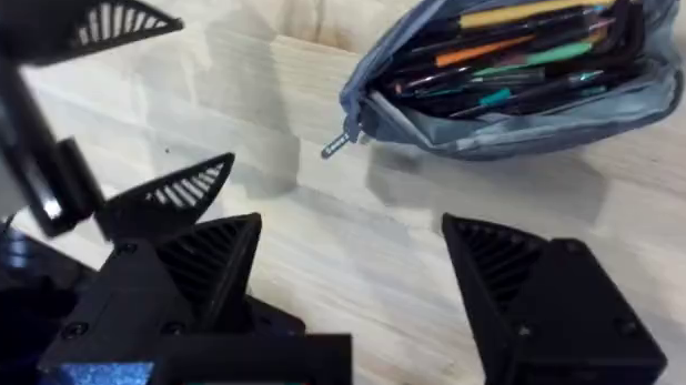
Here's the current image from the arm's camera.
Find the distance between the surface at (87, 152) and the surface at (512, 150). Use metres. 0.512m
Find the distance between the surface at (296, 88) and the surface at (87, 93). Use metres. 0.293m
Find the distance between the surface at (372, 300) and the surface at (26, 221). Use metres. 0.543m
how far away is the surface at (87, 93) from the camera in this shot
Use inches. 19.7in
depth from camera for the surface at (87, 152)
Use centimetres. 52.5cm
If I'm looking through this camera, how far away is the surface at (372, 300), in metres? 0.417m
